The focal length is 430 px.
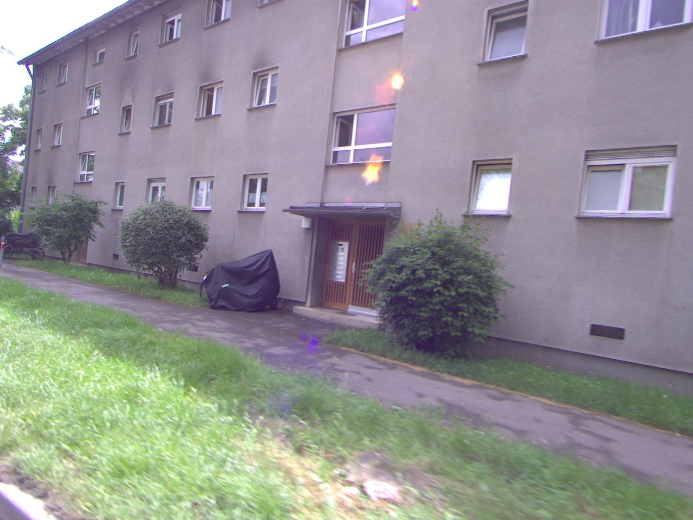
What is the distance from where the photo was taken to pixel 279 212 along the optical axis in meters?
11.0

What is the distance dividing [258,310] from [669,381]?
739cm

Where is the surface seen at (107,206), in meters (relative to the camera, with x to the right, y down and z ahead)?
(-9.22, -2.00, 16.07)

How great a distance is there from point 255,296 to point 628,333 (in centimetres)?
690

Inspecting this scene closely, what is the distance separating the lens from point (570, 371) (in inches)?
282

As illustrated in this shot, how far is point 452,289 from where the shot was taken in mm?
6096

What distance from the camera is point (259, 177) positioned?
461 inches

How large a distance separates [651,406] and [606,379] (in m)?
1.33

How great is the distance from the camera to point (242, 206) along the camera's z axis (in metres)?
11.9

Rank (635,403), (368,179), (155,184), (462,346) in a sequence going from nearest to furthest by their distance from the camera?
1. (635,403)
2. (462,346)
3. (368,179)
4. (155,184)

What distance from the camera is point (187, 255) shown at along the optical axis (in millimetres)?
10520

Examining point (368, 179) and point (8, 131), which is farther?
point (8, 131)

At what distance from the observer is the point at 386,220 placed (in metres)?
9.26

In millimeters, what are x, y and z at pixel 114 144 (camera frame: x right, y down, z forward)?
(-8907, -4257, 16083)

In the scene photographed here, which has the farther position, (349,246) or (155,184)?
(155,184)

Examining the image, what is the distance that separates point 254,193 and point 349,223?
3659mm

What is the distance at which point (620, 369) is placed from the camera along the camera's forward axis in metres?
6.81

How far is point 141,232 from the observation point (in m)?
10.2

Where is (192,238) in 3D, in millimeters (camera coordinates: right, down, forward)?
(-3905, -528, 10672)

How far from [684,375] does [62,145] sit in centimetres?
2263

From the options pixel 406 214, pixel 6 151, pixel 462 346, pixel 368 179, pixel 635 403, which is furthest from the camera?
pixel 6 151

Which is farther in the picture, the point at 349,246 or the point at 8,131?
the point at 8,131

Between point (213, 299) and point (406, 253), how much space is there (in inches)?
183
